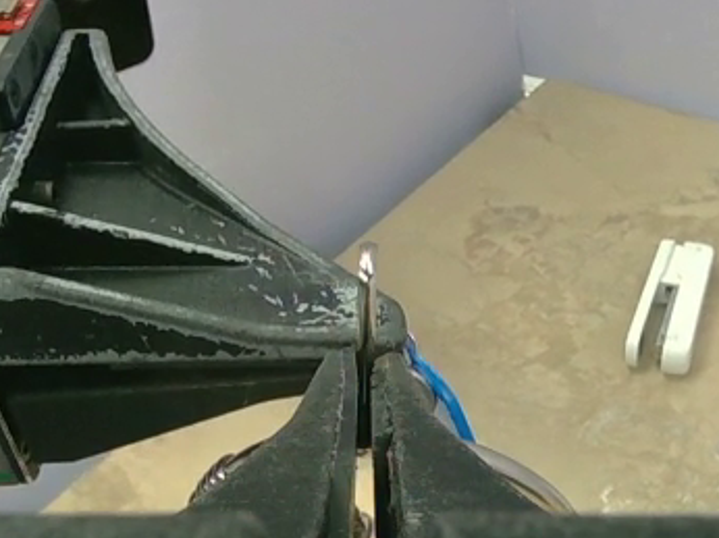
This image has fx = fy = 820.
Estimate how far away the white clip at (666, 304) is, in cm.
50.6
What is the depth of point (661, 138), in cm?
69.4
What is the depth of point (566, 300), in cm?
59.2
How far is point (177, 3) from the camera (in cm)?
54.0
